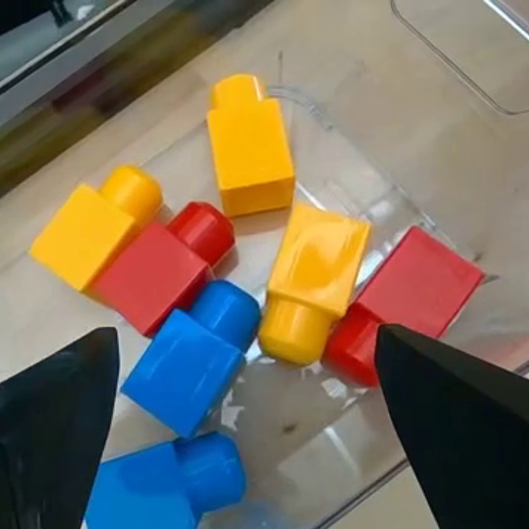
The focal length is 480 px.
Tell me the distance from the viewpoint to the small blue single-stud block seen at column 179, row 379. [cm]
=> About 17.8 centimetres.
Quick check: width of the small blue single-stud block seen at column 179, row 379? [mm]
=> About 33 millimetres.
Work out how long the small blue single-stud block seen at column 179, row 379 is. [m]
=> About 0.057 metres.
